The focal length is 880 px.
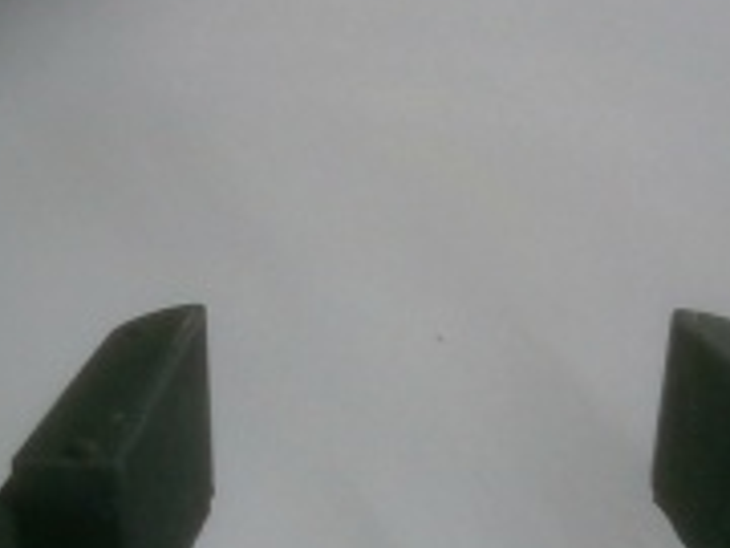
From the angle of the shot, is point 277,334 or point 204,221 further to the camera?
point 204,221

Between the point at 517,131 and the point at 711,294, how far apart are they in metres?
0.079

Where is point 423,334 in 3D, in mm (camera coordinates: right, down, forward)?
(16, 16, 236)

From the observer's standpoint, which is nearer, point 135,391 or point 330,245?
point 135,391

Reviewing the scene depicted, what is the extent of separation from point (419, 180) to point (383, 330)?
2.11 inches

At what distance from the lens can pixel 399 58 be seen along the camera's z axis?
11.85 inches

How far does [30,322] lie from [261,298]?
0.239ft

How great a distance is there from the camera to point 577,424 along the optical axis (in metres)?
0.213

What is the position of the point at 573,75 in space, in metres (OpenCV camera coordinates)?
(0.066, -0.062, 0.281)

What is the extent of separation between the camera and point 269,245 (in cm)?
26.5

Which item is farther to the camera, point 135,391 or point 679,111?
point 679,111

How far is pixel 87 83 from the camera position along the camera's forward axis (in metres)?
0.325

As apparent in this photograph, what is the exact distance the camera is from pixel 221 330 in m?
0.250

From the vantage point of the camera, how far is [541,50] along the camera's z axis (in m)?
0.290

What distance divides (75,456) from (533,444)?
15.9cm

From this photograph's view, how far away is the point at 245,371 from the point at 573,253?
3.75 inches

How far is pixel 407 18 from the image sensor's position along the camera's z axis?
1.024 feet

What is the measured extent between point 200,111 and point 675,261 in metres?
0.164

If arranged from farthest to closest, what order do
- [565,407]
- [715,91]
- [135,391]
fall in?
[715,91], [565,407], [135,391]

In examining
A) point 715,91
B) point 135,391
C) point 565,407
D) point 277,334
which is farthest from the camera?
point 715,91

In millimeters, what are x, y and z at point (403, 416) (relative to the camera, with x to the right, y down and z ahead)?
(10, 36, 224)

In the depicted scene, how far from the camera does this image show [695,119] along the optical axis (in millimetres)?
261

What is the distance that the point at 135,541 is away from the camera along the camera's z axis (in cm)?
7.2
